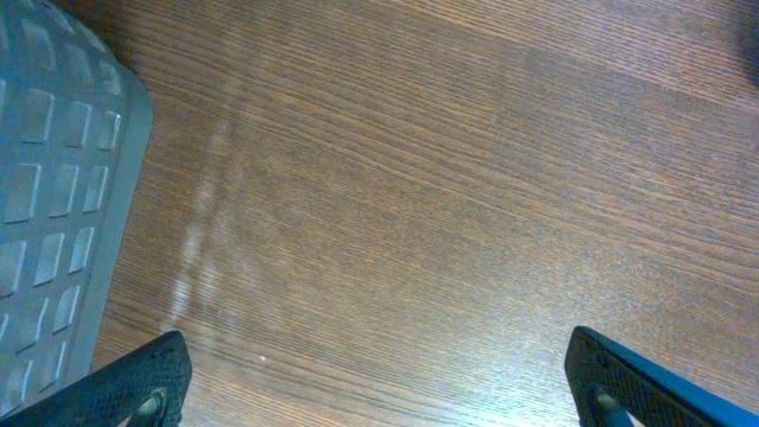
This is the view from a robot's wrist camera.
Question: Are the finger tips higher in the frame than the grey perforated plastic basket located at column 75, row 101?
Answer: No.

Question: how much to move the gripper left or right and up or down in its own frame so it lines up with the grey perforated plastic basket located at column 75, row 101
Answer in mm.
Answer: The gripper should go 145 mm to the left and 40 mm up.

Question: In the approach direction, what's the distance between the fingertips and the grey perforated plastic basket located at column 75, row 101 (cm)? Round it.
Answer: Still 12 cm.

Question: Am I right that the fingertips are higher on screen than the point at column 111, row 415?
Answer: Yes.

